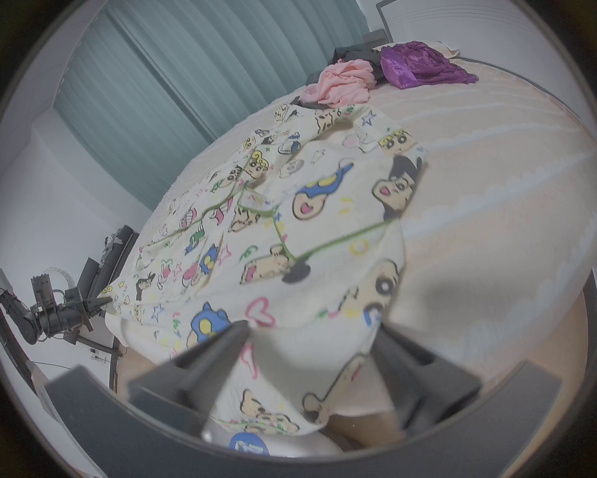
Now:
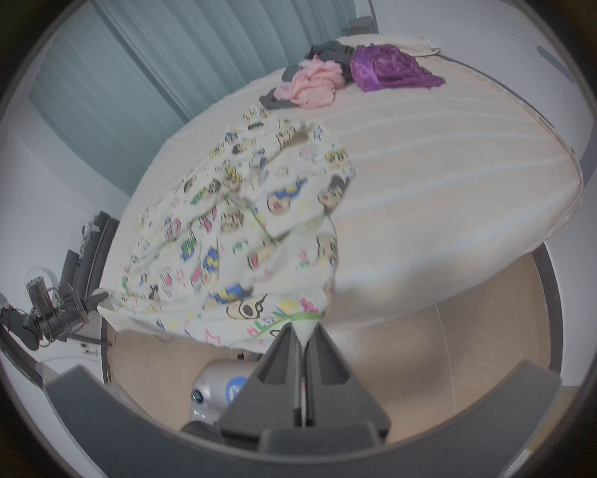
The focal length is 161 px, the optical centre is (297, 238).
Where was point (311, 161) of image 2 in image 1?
[359, 150]
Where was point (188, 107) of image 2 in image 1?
[212, 128]
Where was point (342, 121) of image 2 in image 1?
[388, 112]
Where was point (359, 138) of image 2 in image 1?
[419, 126]
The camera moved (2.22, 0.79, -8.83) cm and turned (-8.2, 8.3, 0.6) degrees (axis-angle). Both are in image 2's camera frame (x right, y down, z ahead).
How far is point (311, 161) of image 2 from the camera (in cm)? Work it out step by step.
Same point in image 1: (359, 150)
Lens distortion: too large to triangulate
Depth ≈ 23.0 cm
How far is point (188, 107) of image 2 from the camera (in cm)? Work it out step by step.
Same point in image 1: (212, 128)
Lens distortion: too large to triangulate
Depth ≈ 103.4 cm
